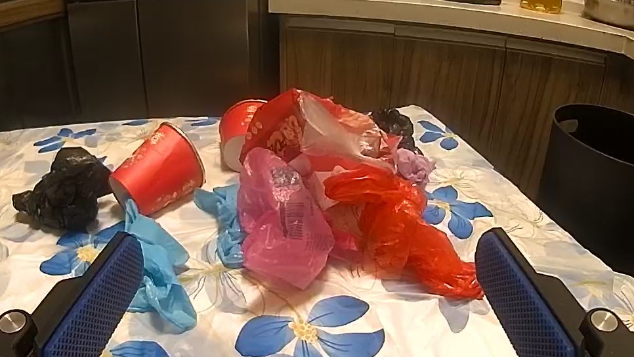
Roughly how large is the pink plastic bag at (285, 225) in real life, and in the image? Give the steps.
True size ≈ 9.4 cm
Endpoints: (277, 156), (292, 284)
Apparent size = √((292 − 277)² + (284 − 156)²) = 129 px
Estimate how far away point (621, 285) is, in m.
0.28
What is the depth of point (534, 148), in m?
1.00
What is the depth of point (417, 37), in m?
1.00
